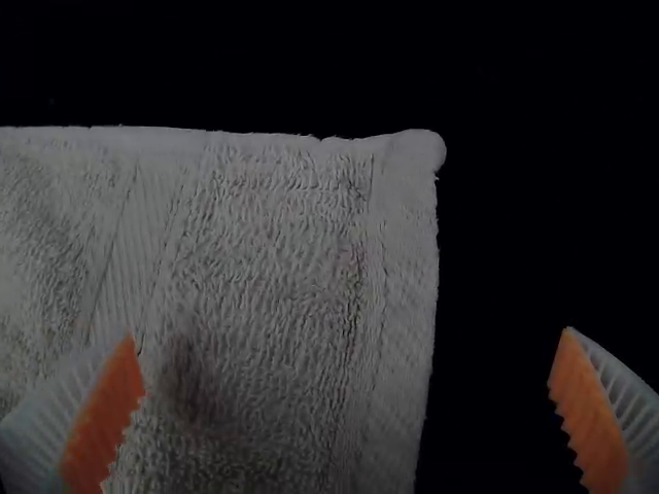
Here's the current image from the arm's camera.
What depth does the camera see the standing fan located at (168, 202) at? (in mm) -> no standing fan in view
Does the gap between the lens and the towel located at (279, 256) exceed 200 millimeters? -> no
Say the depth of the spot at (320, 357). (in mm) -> ~119 millimeters
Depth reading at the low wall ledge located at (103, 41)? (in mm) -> low wall ledge not found
